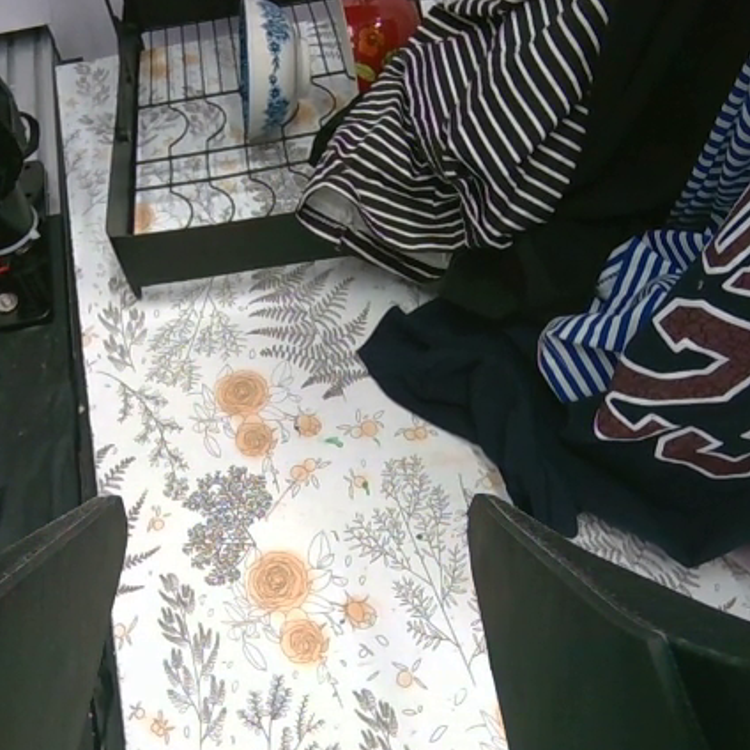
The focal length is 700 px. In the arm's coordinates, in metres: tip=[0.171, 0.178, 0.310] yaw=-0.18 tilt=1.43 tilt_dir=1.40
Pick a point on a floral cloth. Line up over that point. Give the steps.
Floral cloth: pixel (306, 680)
Spot straight below the gripper: (317, 730)
Gap right in the image ≈ -0.006 m
Gap up in the image ≈ 0.027 m
Image right, in the arm's axes = (cos(yaw), sin(yaw)) = (cos(-0.18), sin(-0.18)) = (0.984, -0.179)
Image up, in the arm's axes = (-sin(yaw), cos(yaw)) = (0.179, 0.984)
Move = gap right × image right + gap up × image up = -0.006 × (0.984, -0.179) + 0.027 × (0.179, 0.984) = (-0.001, 0.028) m
Target = tip + move = (0.171, 0.178) + (-0.001, 0.028) = (0.170, 0.206) m
Distance to move = √((-0.001)² + 0.028²) = 0.028 m
Already lined up (within 0.02 m)? 0.028 ≥ 0.02, so no
